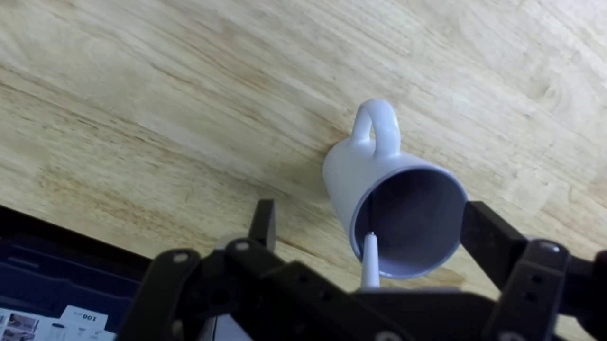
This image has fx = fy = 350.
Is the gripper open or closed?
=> The gripper is open.
Can you tell me which is farther away, the surface at 367,268 or the white mug near 348,175?
=> The white mug near 348,175.
Need the camera-distance difference: the surface at 98,117 minus the surface at 430,322. In mm, please. Say it as you would aloud.
=> Two hundred thirteen millimetres.
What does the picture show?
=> A white mug lies on its side on a light wooden surface in front of a black gripper, with part of a dark blue object at the lower left.
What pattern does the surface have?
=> It has a streaky wood grain pattern.
